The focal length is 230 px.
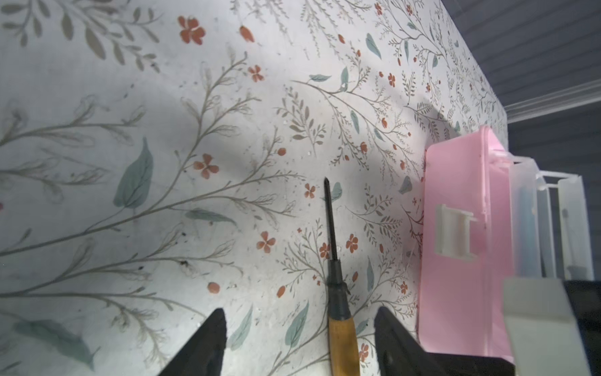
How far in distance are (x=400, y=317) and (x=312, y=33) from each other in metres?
0.289

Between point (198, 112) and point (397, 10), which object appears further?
point (397, 10)

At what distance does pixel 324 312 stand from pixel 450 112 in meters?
0.392

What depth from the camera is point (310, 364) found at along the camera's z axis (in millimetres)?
176

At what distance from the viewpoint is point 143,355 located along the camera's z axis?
0.373 feet

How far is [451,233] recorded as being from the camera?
23.8 centimetres

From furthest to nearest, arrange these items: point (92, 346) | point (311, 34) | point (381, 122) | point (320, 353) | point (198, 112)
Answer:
point (381, 122)
point (311, 34)
point (320, 353)
point (198, 112)
point (92, 346)

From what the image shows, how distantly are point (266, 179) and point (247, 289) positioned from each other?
0.232 ft

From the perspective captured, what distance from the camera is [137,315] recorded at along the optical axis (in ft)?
0.373

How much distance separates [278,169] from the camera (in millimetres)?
173

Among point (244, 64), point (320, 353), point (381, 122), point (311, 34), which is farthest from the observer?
point (381, 122)

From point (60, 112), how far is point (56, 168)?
24mm

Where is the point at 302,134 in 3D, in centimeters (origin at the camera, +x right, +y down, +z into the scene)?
(0.2, -4.2, 19.1)

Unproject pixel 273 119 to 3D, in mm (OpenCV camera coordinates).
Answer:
(-21, -49, 174)

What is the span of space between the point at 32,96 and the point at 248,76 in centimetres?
10.9

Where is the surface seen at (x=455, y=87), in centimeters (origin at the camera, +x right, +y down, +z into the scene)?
(29.4, -17.7, 43.1)

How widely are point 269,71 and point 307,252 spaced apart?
0.135 meters

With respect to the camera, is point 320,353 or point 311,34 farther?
point 311,34

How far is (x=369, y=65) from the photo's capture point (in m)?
0.259

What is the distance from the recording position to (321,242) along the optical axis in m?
0.193

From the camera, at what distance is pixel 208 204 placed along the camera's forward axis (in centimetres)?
14.0

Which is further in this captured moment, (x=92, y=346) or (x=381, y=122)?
(x=381, y=122)

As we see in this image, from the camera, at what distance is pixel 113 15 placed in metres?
0.119
